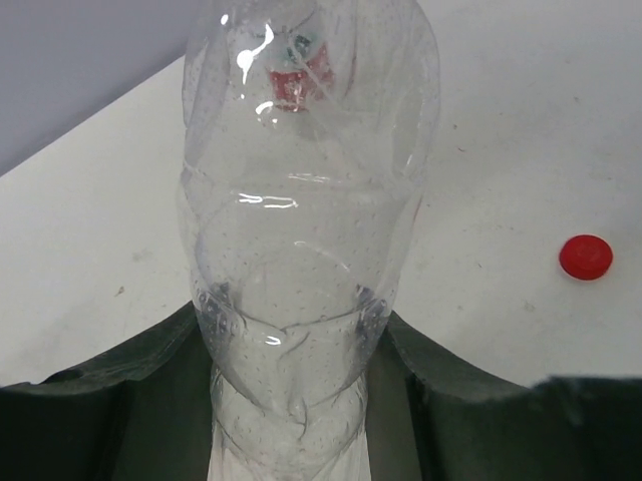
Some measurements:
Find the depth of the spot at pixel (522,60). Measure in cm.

I'd say 43.4cm.

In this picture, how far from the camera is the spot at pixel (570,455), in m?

About 0.034m from the camera.

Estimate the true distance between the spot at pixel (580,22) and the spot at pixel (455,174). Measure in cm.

My estimate is 22.6cm.

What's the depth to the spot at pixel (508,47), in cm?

The camera is 44.7cm from the spot at pixel (508,47).

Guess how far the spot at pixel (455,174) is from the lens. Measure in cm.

Somewhere near 38.1cm.

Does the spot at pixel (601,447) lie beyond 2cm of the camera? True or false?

true

